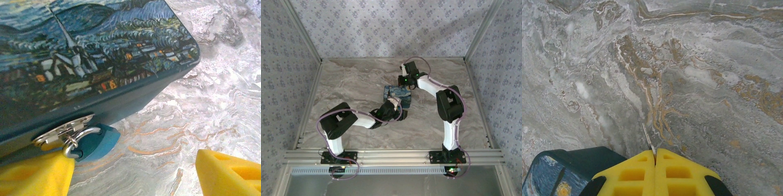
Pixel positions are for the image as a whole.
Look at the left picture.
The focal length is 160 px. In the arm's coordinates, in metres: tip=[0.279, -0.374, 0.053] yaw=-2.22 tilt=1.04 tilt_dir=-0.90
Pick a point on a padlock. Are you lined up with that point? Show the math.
Padlock: pixel (96, 142)
Where the gripper would land, going straight down: (116, 166)
Error right in the image ≈ -0.023 m
Error up in the image ≈ 0.007 m
Image right, in the arm's axes = (cos(yaw), sin(yaw)) = (cos(-2.22), sin(-2.22)) = (-0.605, -0.797)
Image up, in the arm's axes = (-sin(yaw), cos(yaw)) = (0.797, -0.605)
Move = error right × image right + error up × image up = -0.023 × (-0.605, -0.797) + 0.007 × (0.797, -0.605) = (0.019, 0.014) m
Goal = tip + move = (0.279, -0.374) + (0.019, 0.014) = (0.298, -0.360) m
Distance to move = √(0.019² + 0.014²) = 0.024 m
Lined up (within 0.02 m)? 0.024 ≥ 0.02, so no
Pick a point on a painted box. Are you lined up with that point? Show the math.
Painted box: pixel (101, 61)
Where the gripper would land, going straight down: (116, 166)
Error right in the image ≈ -0.032 m
Error up in the image ≈ 0.029 m
Image right, in the arm's axes = (cos(yaw), sin(yaw)) = (cos(-2.22), sin(-2.22)) = (-0.605, -0.797)
Image up, in the arm's axes = (-sin(yaw), cos(yaw)) = (0.797, -0.605)
Move = error right × image right + error up × image up = -0.032 × (-0.605, -0.797) + 0.029 × (0.797, -0.605) = (0.042, 0.008) m
Goal = tip + move = (0.279, -0.374) + (0.042, 0.008) = (0.321, -0.366) m
Distance to move = √(0.042² + 0.008²) = 0.043 m
Lined up (within 0.02 m)? 0.043 ≥ 0.02, so no
